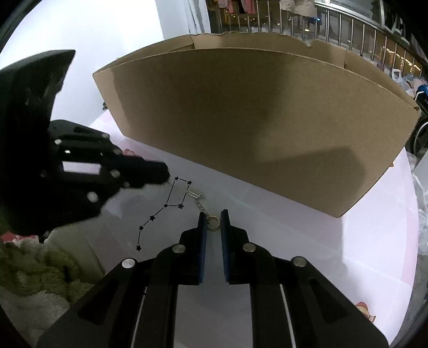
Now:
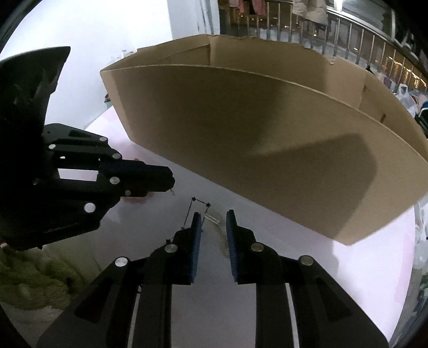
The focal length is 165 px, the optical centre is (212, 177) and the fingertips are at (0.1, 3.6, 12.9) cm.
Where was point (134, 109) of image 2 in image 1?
[127, 105]
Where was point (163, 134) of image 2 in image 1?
[157, 128]
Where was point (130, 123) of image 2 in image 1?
[125, 119]
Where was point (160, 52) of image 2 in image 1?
[146, 53]
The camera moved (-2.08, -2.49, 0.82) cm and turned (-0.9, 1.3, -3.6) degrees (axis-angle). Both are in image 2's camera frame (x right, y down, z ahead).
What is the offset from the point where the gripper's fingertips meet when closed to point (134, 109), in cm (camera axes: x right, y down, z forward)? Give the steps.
Same point in image 1: (127, 105)
Lens distortion: too large to triangulate
Depth ≈ 14.2 cm
Right of the camera ≈ -7.8 cm
Down from the camera ≈ -6.8 cm
From the fingertips = (right, down, depth) − fingertips = (-7.8, -6.8, 14.2) − (0.1, 3.6, 12.9) = (-7.9, -10.4, 1.3) cm
Would closing now pinch that exact spot? no
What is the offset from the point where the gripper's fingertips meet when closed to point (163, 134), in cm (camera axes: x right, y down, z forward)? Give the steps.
Same point in image 1: (157, 128)
Lens distortion: too large to triangulate
Depth ≈ 14.9 cm
Right of the camera ≈ -4.6 cm
Down from the camera ≈ -4.1 cm
From the fingertips = (right, down, depth) − fingertips = (-4.6, -4.1, 14.9) − (0.1, 3.6, 12.9) = (-4.7, -7.7, 2.0) cm
Would closing now pinch that exact spot? no
